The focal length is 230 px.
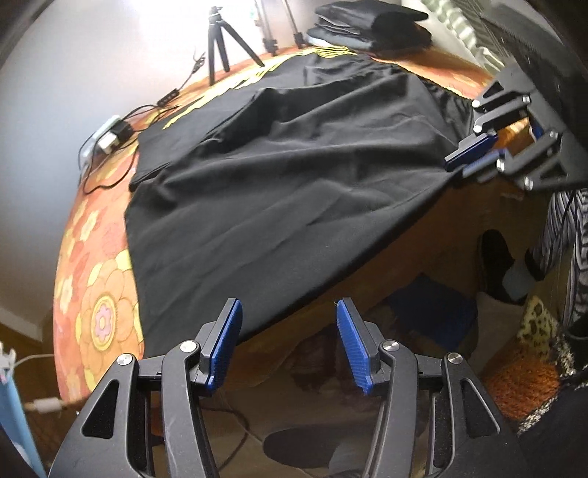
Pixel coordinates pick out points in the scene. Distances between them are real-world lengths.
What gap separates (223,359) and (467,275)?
0.551 m

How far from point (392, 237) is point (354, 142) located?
0.298ft

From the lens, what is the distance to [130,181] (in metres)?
0.244

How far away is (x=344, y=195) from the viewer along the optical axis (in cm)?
15.5

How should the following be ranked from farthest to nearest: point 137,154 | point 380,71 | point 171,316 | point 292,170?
point 137,154 → point 380,71 → point 292,170 → point 171,316

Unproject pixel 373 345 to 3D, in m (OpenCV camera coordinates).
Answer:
(0.032, 0.039, 0.075)

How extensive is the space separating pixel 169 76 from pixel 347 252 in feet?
2.018

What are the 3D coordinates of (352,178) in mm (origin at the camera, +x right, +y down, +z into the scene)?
(47, -48, 160)

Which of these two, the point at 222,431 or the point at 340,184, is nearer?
the point at 340,184

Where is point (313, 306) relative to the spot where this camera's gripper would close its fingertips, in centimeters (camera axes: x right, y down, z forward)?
(1.5, 0.5, 0.4)

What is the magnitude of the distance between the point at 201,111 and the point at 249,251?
287 millimetres

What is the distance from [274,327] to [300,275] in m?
0.035

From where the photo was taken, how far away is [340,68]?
0.886 ft

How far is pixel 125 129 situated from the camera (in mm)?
364

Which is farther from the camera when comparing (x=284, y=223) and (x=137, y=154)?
(x=137, y=154)

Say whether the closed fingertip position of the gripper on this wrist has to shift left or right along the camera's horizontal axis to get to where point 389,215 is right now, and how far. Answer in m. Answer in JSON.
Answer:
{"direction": "right", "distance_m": 0.066}

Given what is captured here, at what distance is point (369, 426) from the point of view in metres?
0.306

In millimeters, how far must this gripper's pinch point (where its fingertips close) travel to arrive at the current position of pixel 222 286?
46

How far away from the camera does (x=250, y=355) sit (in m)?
0.132

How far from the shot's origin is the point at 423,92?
0.190m

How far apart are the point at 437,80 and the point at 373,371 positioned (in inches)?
16.21

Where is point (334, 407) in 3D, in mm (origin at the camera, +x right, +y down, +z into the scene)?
(86, 319, 346)

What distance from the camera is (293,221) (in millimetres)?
154

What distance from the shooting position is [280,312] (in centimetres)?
12.6

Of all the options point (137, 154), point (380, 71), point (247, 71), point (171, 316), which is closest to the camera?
point (171, 316)

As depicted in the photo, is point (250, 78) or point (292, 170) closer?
point (292, 170)

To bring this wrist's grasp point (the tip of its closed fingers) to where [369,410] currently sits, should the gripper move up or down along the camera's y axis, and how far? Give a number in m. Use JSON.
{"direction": "down", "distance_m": 0.286}
